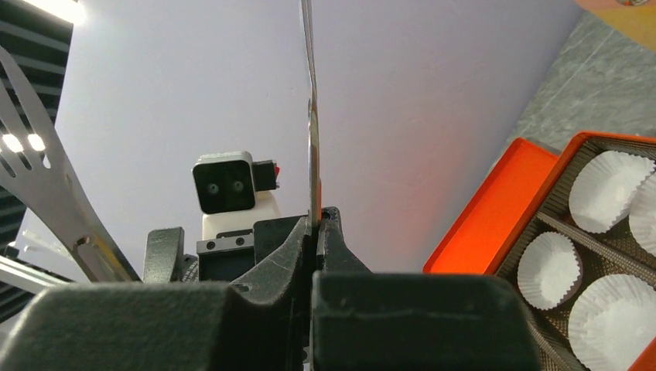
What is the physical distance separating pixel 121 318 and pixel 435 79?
67.7 centimetres

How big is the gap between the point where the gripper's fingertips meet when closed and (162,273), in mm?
106

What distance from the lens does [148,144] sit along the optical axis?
2.208 ft

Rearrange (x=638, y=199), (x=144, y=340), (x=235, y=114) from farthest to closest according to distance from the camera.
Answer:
(x=235, y=114) → (x=638, y=199) → (x=144, y=340)

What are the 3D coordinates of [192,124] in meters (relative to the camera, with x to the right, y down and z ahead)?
(-0.281, -0.117, 0.662)

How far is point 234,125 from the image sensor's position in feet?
2.168

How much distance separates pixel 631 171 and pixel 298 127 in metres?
0.502

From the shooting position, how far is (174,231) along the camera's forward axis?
0.705ft

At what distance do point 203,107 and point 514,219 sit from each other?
1.925 feet

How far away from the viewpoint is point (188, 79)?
0.641m

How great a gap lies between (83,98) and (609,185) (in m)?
0.864

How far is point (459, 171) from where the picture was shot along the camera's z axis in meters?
0.678

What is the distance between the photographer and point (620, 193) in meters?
0.348

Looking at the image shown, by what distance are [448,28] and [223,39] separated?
0.419 m

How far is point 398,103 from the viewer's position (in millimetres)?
649

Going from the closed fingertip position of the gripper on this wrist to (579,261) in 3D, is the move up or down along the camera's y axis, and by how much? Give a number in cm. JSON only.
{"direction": "down", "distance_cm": 6.3}

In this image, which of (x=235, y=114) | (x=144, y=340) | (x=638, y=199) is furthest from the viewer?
(x=235, y=114)

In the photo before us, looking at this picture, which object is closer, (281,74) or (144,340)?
(144,340)

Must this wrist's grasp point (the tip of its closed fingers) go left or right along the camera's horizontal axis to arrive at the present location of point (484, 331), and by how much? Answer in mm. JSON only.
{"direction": "right", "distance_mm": 19}

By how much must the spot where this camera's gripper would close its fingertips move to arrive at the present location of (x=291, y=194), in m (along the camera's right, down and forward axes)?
(-0.082, 0.003, 0.543)

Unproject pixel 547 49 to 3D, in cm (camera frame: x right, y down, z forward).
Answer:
(40.1, -25.2, 62.4)

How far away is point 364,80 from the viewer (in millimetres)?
639

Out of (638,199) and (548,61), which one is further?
(548,61)

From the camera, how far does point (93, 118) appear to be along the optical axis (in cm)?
66.2

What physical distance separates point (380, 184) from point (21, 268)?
80.0 centimetres

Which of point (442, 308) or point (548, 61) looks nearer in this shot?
point (442, 308)

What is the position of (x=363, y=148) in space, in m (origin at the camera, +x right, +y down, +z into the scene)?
(0.058, -0.072, 0.669)
